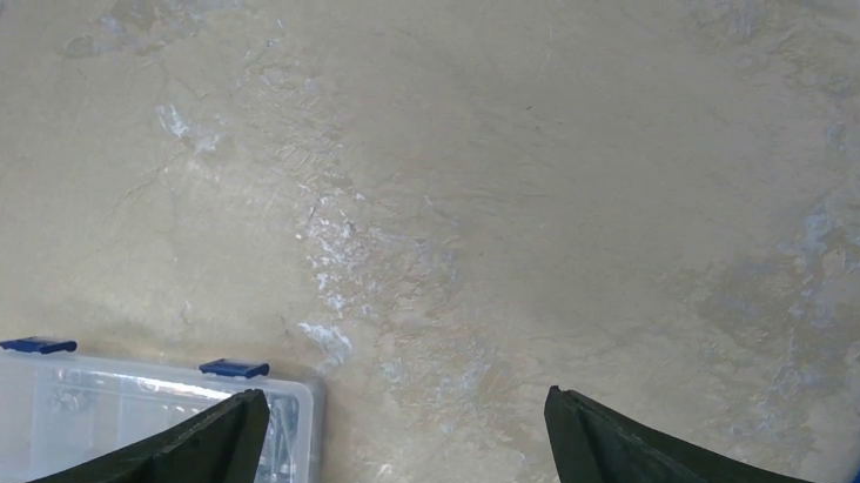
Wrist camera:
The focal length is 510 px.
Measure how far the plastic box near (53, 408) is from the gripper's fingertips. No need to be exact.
23 cm
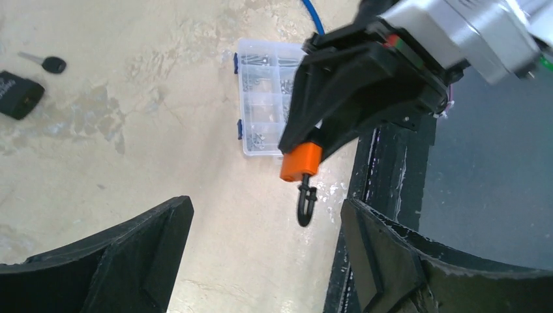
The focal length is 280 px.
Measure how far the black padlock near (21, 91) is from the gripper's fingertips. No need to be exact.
43 cm
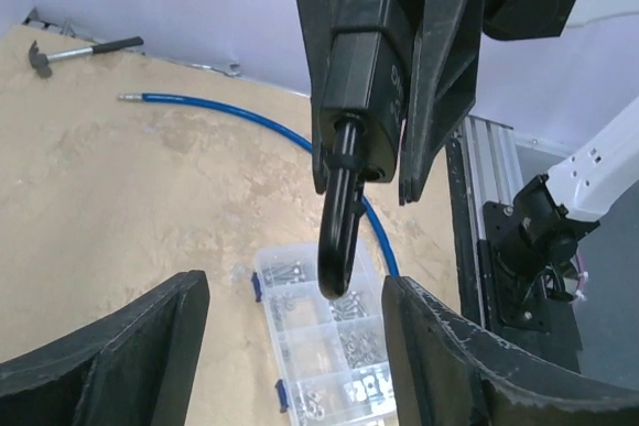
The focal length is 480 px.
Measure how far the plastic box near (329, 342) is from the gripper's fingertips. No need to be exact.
36 cm
